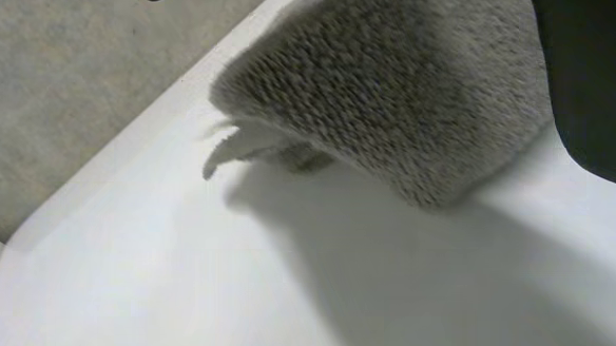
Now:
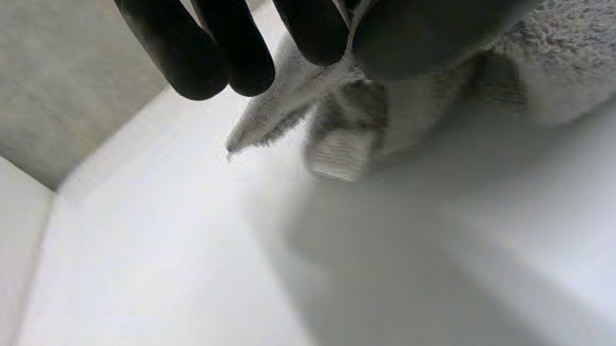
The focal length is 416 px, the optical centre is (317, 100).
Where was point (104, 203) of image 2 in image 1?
[45, 259]
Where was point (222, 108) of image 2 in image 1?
[162, 156]
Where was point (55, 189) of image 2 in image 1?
[5, 241]
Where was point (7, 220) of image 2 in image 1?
out of view
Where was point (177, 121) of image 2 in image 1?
[123, 169]
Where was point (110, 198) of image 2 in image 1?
[51, 255]
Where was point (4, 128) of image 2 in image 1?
out of view
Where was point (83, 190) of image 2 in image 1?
[31, 243]
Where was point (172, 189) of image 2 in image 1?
[105, 247]
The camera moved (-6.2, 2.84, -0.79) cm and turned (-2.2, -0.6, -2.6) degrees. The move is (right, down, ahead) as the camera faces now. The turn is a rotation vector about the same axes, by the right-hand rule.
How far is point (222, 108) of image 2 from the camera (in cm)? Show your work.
Match in image 1: (162, 156)
Lens distortion: small
With the camera's turn undone = (162, 156) rotated by (2.2, 0.6, 2.6) degrees = (166, 133)
Shift in x = 166 − 222 = -56 px
Pixels from centre = 166 − 317 = -151 px
Depth = (focal length × move right − pixels from centre × move ahead) / shift = (416 × (-6.2) − (-151) × (-0.79)) / (-56) = (-2579.2 − 119.29) / (-56) = -2698.49 / (-56) = 48.2 cm
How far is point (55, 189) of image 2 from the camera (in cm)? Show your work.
Match in image 1: (5, 241)
Lens distortion: small
With the camera's turn undone = (5, 241) rotated by (2.2, 0.6, 2.6) degrees = (10, 209)
Shift in x = 10 − 55 = -45 px
Pixels from centre = 10 − 317 = -307 px
Depth = (focal length × move right − pixels from centre × move ahead) / shift = (416 × (-6.2) − (-307) × (-0.79)) / (-45) = (-2579.2 − 242.53) / (-45) = -2821.73 / (-45) = 62.7 cm
